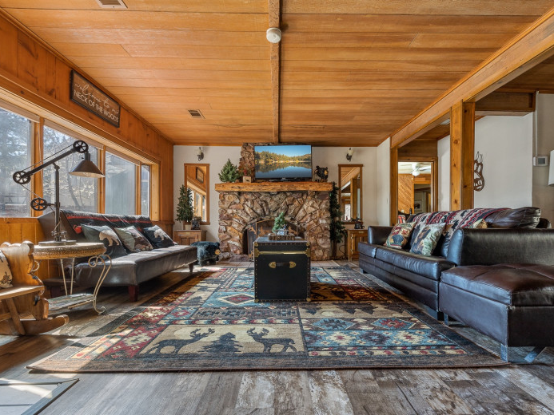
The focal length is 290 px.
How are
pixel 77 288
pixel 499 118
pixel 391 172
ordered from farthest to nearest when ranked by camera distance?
pixel 391 172 → pixel 499 118 → pixel 77 288

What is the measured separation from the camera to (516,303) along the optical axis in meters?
1.41

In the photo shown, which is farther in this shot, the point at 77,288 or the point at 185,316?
the point at 77,288

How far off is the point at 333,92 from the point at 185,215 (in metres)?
3.64

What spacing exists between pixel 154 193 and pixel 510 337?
5.39 metres

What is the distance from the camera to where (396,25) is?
231 cm

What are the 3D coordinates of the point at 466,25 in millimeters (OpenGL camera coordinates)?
(1537, 1480, -2292)

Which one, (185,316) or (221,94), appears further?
(221,94)

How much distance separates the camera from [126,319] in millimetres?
2175

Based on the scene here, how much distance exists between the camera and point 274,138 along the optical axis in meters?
5.59

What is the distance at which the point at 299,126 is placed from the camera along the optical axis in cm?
489

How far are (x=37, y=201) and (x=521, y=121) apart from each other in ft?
19.4

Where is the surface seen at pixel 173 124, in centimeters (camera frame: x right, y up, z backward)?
(-174, 140, -484)

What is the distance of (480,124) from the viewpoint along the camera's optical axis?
16.6 feet

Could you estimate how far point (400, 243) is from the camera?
3240mm

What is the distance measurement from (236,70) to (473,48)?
2.29 meters

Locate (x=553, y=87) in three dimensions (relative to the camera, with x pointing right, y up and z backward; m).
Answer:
(3.62, 1.57, -3.68)

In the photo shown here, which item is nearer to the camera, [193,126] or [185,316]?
[185,316]

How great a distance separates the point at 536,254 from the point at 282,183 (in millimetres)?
3991

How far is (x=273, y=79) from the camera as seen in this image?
3.16m

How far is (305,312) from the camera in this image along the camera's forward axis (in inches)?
90.9

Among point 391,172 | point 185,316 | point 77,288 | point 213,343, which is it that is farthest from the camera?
point 391,172

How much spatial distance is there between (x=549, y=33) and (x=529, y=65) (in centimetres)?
33
